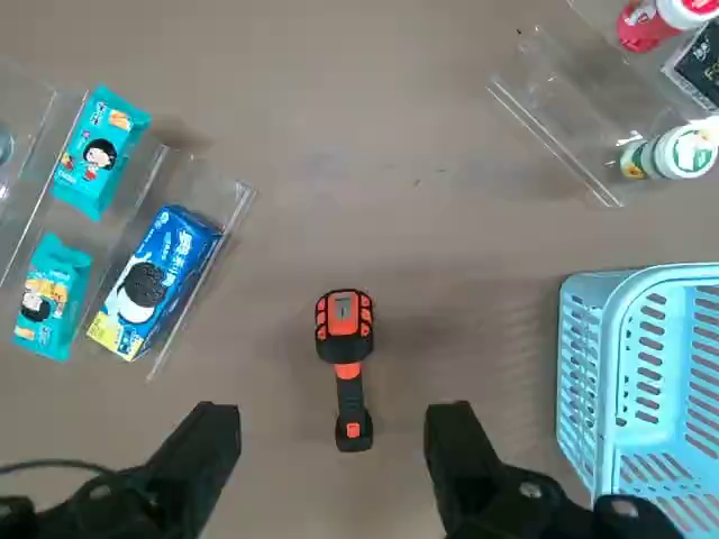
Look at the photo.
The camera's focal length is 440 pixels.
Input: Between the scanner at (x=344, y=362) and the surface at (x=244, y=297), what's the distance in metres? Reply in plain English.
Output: The actual distance between the scanner at (x=344, y=362) and the surface at (x=244, y=297) is close to 0.170m.
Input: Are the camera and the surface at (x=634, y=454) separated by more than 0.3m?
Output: yes
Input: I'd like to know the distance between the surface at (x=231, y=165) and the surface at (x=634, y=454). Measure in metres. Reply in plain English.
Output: The direct distance between the surface at (x=231, y=165) and the surface at (x=634, y=454) works out to 0.668m.
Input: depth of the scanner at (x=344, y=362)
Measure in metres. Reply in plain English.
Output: Along the camera's viewing axis, the scanner at (x=344, y=362) is 0.497m out.
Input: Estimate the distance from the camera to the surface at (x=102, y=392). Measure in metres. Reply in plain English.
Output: In camera coordinates, the surface at (x=102, y=392) has a depth of 0.593m.
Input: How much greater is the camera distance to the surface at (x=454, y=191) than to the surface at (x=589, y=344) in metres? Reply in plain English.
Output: The surface at (x=454, y=191) sits deeper in the scene than the surface at (x=589, y=344), by 0.074m.
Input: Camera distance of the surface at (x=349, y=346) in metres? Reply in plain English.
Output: Seen from the camera, the surface at (x=349, y=346) lies at a depth of 0.492m.
